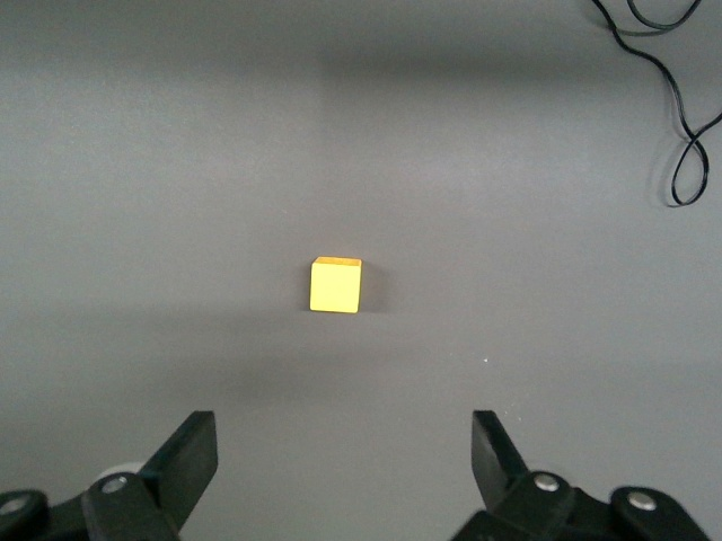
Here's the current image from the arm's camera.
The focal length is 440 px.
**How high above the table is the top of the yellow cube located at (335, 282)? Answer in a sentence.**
It reaches 5.8 centimeters.

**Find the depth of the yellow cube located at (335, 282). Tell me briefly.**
Close to 44.0 centimeters.

